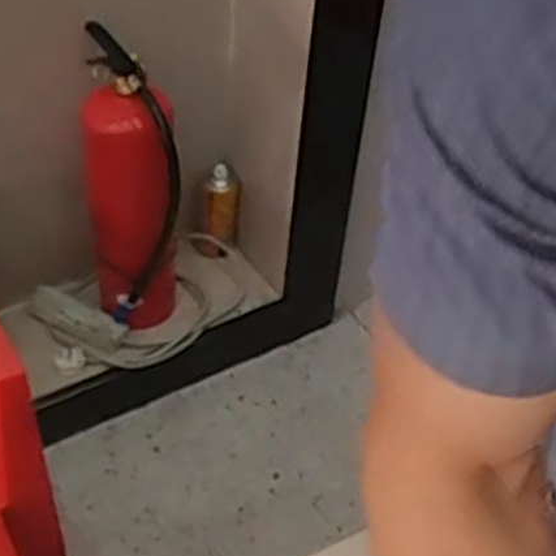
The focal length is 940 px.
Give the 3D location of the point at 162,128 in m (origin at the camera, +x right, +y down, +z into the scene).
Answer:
(-0.170, -0.219, 1.379)

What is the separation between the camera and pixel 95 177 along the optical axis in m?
1.346

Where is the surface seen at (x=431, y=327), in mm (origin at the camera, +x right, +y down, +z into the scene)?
(57, 18, 350)

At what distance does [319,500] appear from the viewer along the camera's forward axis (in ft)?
4.851

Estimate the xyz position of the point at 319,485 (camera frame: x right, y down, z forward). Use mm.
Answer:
(67, 332, 1497)

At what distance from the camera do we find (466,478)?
0.392 m

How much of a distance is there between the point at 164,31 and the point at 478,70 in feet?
4.051

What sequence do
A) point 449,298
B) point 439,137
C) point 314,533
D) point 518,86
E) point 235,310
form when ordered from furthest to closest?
point 235,310 → point 314,533 → point 449,298 → point 439,137 → point 518,86

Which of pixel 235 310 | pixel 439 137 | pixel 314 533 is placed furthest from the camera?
pixel 235 310

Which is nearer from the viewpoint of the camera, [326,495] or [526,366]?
[526,366]

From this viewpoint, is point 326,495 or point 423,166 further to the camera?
point 326,495

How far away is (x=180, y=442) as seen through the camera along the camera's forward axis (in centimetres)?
156.6

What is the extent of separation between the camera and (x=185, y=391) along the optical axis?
1622 mm

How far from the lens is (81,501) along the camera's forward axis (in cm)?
144.4

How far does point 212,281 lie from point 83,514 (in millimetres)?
476

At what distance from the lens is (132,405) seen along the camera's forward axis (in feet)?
5.123

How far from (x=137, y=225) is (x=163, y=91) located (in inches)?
8.86

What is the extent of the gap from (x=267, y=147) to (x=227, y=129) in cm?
9.8

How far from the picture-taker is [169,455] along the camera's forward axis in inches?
60.85

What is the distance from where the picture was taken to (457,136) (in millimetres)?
289

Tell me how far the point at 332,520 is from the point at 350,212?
0.532 metres

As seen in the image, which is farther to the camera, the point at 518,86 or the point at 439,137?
the point at 439,137

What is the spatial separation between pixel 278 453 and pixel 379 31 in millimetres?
684
